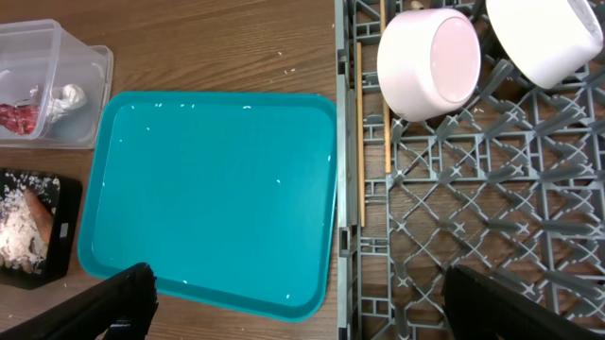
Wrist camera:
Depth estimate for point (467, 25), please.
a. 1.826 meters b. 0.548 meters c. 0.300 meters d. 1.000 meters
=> c. 0.300 meters
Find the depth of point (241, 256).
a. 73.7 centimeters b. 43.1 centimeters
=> b. 43.1 centimeters
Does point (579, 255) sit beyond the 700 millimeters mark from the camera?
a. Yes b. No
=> b. No
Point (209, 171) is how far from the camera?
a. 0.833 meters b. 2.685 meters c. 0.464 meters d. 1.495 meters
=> c. 0.464 meters
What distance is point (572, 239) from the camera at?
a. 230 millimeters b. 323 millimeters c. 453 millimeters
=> b. 323 millimeters
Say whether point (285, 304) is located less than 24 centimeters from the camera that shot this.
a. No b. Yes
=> a. No
